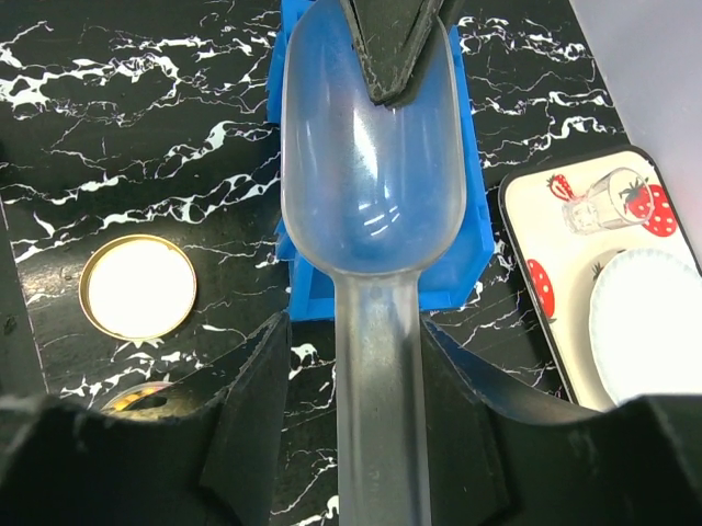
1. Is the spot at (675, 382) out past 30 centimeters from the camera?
yes
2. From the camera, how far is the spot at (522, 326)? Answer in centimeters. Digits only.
45.8
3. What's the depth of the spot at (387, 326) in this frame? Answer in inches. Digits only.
5.4
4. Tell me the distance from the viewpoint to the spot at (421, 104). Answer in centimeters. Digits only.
15.0
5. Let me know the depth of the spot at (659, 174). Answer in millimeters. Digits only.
558
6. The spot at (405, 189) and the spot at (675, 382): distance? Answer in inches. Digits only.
19.3
